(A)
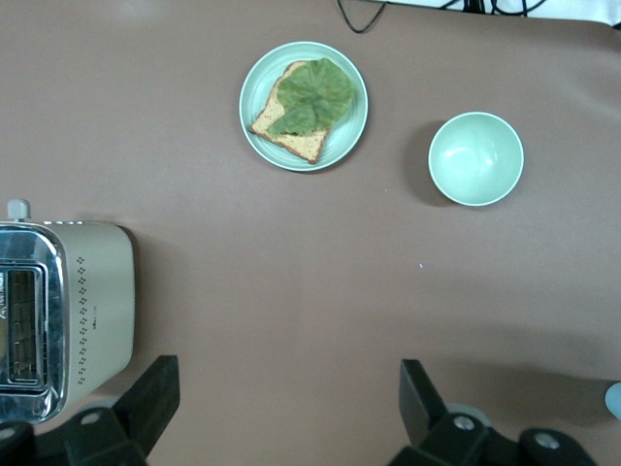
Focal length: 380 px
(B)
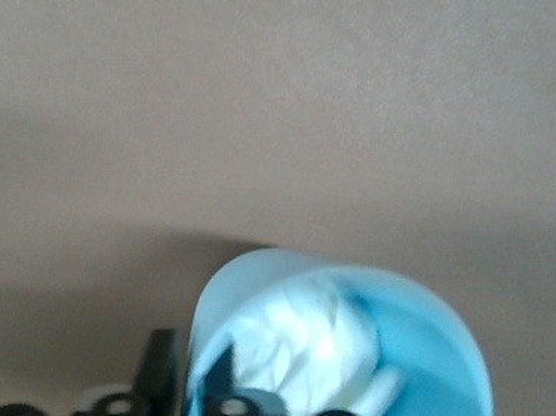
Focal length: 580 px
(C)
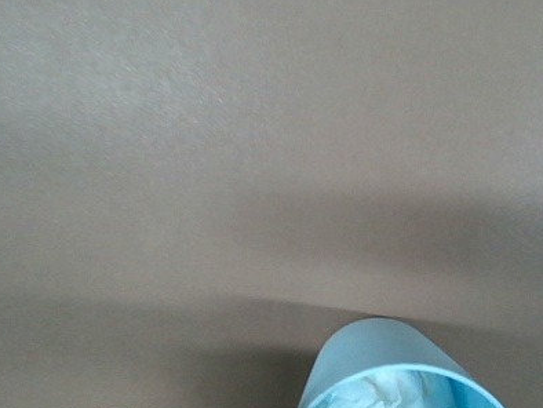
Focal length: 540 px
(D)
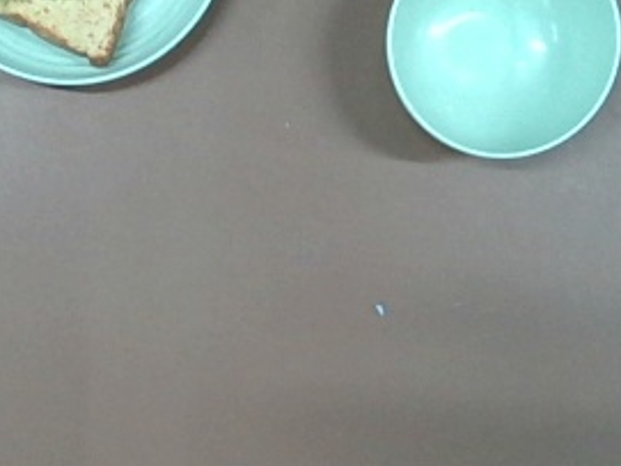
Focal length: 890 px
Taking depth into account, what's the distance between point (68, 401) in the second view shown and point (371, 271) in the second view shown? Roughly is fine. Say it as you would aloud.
Five inches.
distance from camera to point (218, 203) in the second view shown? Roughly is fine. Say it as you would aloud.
Eight inches.
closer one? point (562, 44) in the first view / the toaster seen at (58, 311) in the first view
The toaster seen at (58, 311) in the first view.
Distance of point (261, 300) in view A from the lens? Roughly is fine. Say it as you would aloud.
Twenty-four inches.
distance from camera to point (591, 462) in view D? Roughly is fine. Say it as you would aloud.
Twenty-four inches.
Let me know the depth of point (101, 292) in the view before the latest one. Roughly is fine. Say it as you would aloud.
Ten inches.
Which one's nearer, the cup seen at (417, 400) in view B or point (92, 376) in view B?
The cup seen at (417, 400) in view B.
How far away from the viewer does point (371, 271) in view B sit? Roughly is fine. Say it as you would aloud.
Eight inches.
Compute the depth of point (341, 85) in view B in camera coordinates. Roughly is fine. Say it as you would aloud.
Eight inches.
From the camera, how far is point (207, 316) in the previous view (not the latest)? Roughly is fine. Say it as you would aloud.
Nine inches.
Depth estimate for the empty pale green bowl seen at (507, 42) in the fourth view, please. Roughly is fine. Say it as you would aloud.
Twenty-three inches.
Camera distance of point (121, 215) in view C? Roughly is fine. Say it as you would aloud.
Nine inches.
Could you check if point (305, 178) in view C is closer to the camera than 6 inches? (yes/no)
No.
